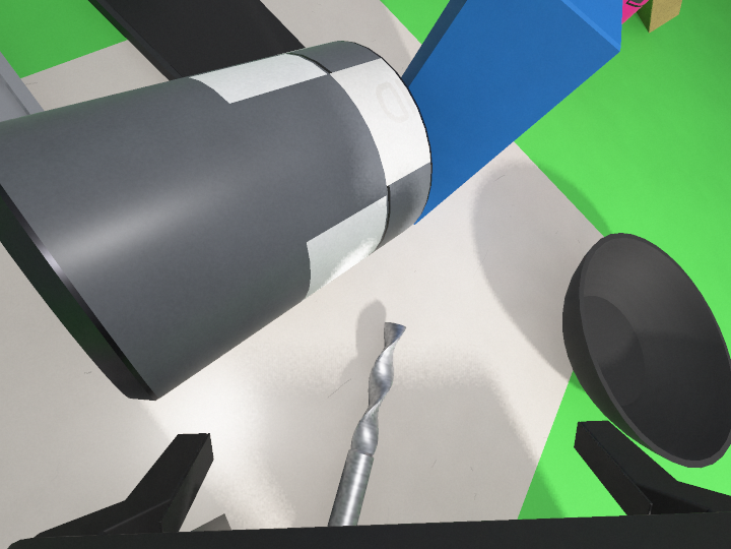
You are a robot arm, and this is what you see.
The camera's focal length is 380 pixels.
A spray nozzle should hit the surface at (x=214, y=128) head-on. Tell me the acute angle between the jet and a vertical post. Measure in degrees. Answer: About 8 degrees.
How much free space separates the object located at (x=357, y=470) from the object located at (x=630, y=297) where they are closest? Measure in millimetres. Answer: About 82 millimeters.
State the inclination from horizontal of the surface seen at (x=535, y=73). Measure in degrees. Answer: About 90 degrees.
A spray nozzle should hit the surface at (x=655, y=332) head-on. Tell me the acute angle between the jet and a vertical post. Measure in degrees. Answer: About 43 degrees.
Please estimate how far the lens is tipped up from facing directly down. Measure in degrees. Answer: About 31 degrees.
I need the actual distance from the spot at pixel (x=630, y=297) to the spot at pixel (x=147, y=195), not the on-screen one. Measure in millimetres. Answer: About 266 millimeters.
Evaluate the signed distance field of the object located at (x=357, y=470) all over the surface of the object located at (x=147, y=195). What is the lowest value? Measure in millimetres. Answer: About 34 millimeters.
